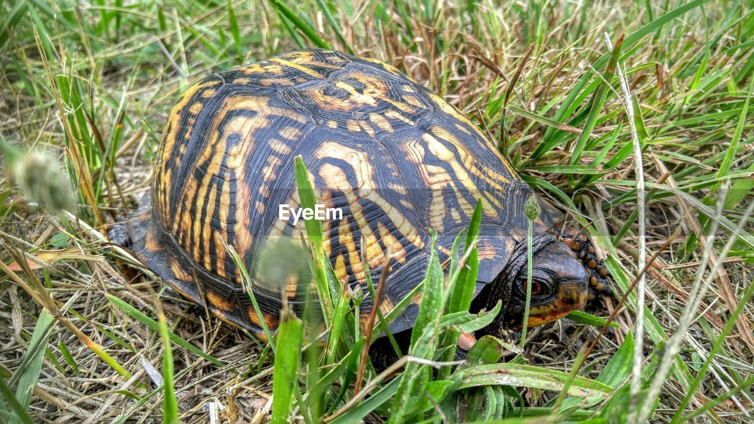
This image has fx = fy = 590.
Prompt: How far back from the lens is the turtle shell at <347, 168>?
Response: roughly 0.175 m

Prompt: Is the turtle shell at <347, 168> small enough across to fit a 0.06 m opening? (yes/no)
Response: no

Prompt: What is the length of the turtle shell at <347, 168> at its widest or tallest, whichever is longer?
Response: roughly 0.130 m

